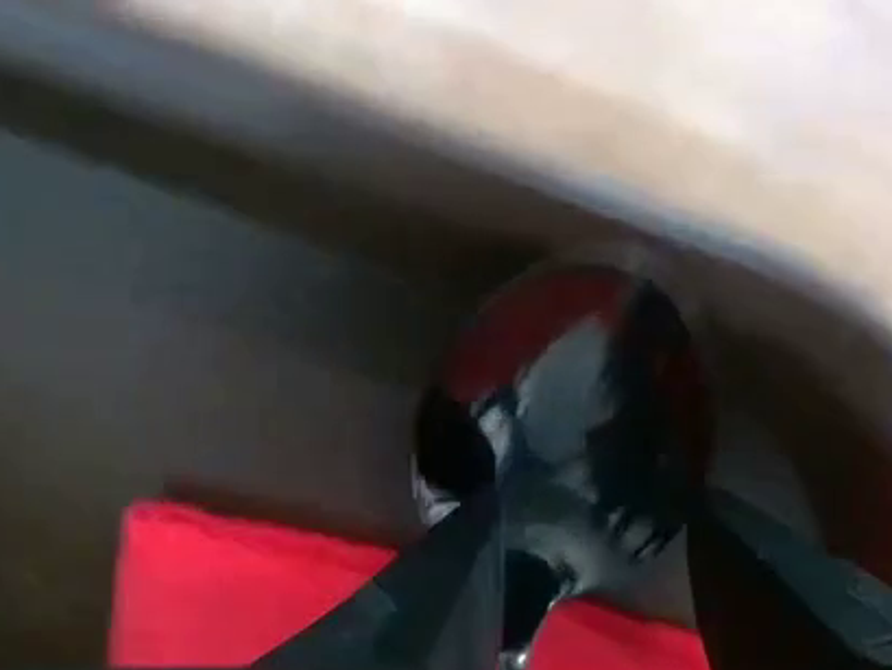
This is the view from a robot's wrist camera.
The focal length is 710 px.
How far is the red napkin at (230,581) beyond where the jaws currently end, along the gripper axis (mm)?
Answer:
5mm
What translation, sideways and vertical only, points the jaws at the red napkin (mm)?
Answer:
61mm left, 15mm down
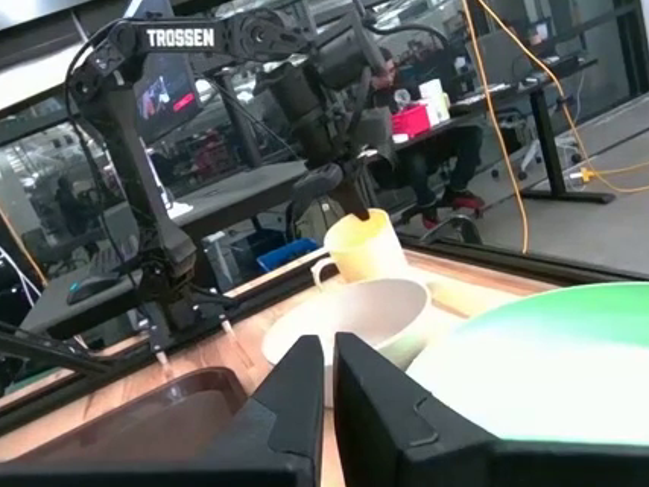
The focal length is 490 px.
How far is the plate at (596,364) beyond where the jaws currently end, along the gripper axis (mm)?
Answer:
237mm
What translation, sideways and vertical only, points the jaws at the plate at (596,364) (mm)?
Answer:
238mm right, 149mm down
